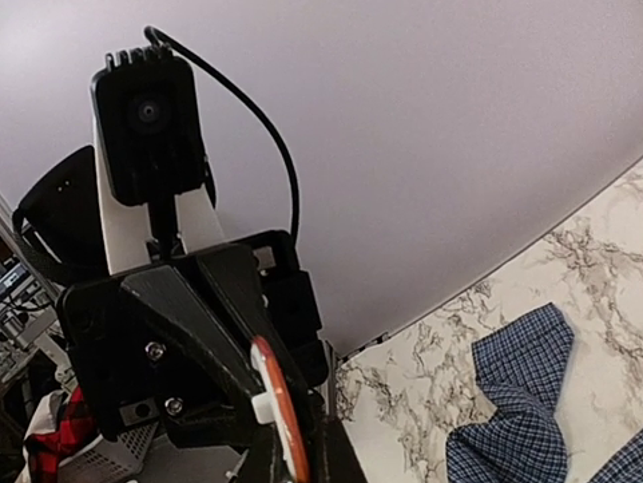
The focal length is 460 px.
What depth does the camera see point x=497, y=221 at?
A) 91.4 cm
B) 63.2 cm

B) 63.2 cm

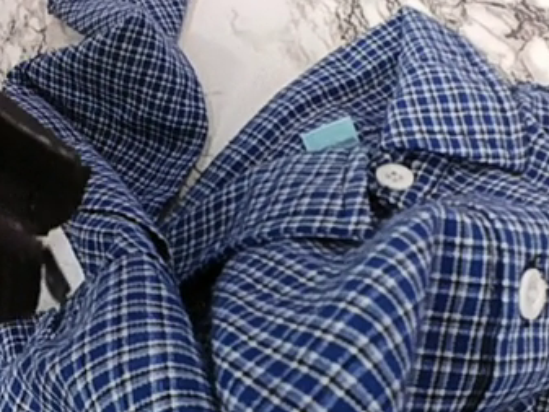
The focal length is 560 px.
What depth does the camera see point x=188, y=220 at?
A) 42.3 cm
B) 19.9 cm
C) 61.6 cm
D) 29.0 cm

B) 19.9 cm

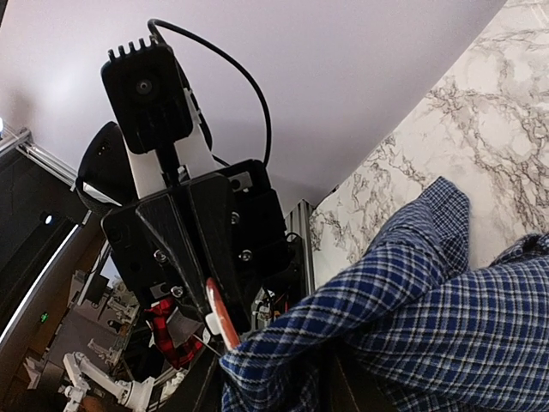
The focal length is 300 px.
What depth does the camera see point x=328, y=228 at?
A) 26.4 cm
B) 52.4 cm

B) 52.4 cm

